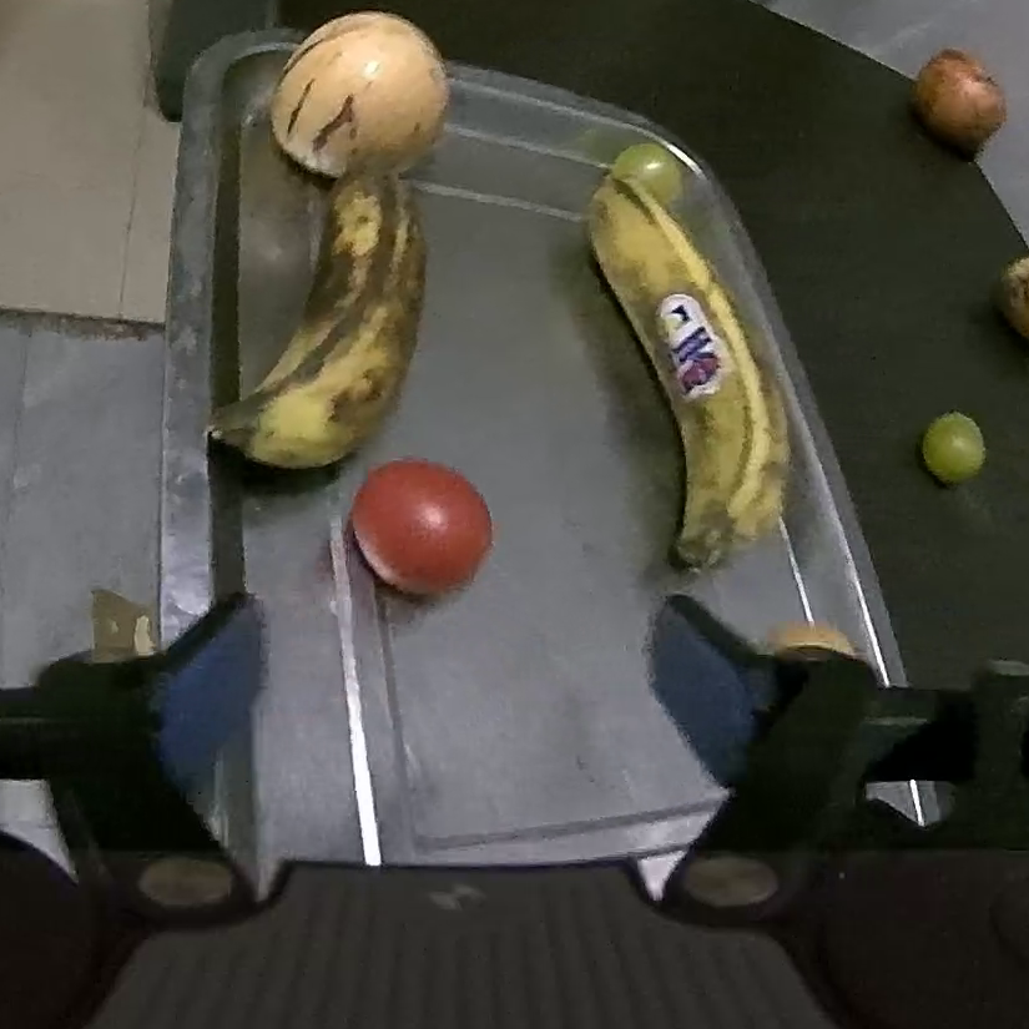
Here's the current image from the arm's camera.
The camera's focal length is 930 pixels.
Q: Packing a shelf left to right in the order shown in the photo, does the striped tan melon at (359, 92) go in before or after the green grape at (954, 447)?
A) before
B) after
A: A
Q: Would moving the striped tan melon at (359, 92) a bit to the left, as the camera sees it, bring it sideways closer to the green grape at (954, 447)?
A) yes
B) no
A: B
Q: Looking at a transparency of this image from its reverse side, is the reddish-brown fruit at (961, 99) to the right or left?
A) left
B) right
A: A
